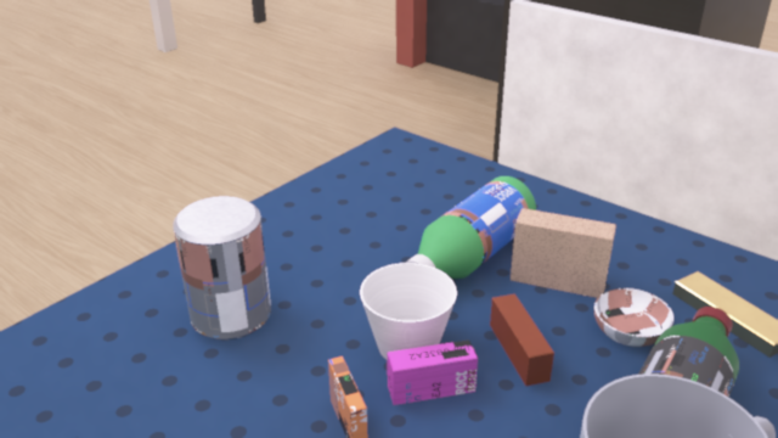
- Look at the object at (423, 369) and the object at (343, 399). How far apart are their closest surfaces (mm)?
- 34 mm
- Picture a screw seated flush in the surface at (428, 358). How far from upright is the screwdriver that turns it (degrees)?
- 1°
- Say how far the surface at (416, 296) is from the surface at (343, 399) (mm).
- 146 mm
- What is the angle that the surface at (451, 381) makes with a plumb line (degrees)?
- 0°
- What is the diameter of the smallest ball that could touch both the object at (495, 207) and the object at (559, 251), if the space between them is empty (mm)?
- 13 mm
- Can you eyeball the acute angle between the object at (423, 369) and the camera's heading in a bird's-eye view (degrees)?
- 78°
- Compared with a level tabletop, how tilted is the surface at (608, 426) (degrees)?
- 88°
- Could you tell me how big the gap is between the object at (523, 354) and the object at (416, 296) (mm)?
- 45 mm
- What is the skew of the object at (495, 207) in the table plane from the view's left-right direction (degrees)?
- 51°
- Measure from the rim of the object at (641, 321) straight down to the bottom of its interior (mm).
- 17 mm
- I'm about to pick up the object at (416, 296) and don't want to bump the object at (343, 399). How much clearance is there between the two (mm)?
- 44 mm
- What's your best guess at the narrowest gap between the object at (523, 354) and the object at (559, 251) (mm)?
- 61 mm
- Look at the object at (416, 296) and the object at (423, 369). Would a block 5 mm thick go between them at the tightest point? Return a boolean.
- true
